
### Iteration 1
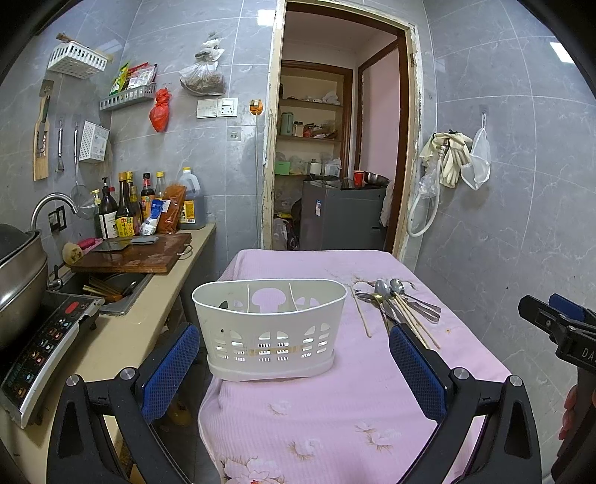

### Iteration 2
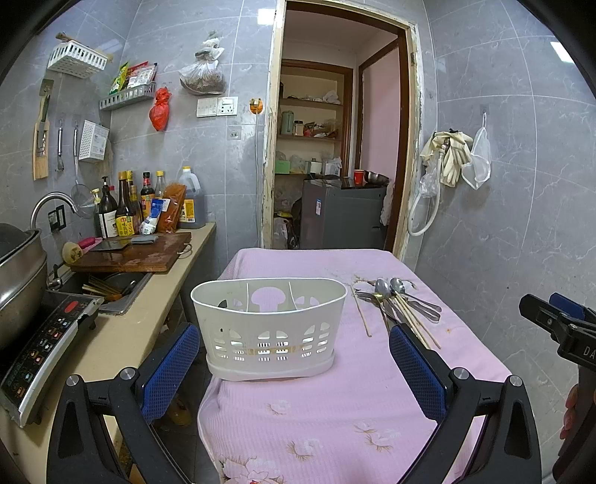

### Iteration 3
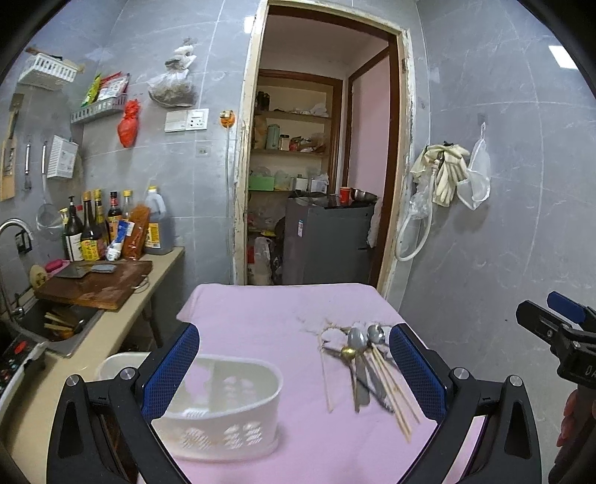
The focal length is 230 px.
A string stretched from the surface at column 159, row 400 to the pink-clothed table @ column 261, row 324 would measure 40.8 cm.
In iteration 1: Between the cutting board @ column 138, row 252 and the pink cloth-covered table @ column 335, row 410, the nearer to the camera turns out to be the pink cloth-covered table.
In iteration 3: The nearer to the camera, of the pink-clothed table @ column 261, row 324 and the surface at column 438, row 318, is the pink-clothed table @ column 261, row 324.
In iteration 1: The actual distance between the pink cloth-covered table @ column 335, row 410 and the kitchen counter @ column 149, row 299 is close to 41.9 cm.
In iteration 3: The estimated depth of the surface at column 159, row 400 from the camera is 6.3 cm.
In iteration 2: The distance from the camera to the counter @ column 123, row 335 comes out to 30.5 cm.
